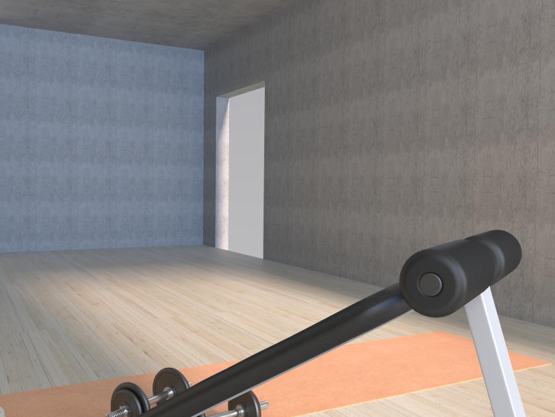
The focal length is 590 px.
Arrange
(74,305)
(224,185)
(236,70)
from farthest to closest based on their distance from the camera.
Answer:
(224,185) → (236,70) → (74,305)

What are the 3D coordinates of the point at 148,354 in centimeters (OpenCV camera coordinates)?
(-63, 71, 289)

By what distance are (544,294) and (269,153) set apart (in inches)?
147

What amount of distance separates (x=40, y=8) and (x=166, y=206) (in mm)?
2964

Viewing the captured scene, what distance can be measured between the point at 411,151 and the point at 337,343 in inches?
157

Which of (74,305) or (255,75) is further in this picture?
(255,75)

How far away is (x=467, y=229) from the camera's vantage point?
162 inches

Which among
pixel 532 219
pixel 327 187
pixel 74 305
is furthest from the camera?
pixel 327 187

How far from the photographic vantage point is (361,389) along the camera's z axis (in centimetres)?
240

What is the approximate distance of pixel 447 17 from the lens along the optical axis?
4272mm

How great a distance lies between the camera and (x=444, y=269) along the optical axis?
682 mm

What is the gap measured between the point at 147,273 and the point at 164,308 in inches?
65.4

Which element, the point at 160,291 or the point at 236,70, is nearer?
the point at 160,291

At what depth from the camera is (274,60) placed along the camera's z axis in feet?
21.6

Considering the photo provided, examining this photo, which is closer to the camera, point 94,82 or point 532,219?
point 532,219

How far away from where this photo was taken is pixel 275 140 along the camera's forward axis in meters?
6.57

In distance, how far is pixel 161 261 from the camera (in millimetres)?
6548

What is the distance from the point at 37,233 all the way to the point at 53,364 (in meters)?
5.15

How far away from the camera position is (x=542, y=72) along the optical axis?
359 cm

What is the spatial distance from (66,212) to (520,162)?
576 centimetres

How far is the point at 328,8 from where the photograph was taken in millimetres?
5624

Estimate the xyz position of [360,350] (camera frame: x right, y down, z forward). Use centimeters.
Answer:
(42, 72, 299)

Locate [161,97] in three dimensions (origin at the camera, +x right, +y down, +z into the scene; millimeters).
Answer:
(-1597, -1528, 8143)
